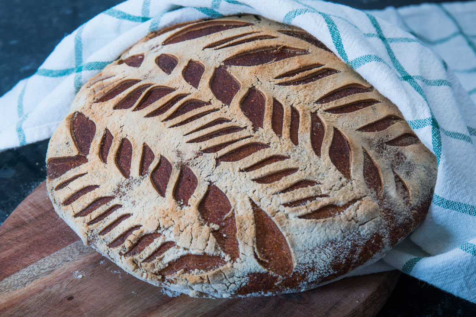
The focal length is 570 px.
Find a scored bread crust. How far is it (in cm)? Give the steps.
Pixel: (238, 161)
Opposite edges: (49, 149), (435, 175)
Size in pixels = sqrt((435 - 49)^2 + (175 - 149)^2) = 387 px
Physical size: about 25.0 cm
Depth = focal length * physical size / size in pixels = 570 * 25.0 / 387 = 36.8 cm
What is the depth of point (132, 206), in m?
0.360
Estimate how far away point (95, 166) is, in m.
0.376
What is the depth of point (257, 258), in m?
0.344
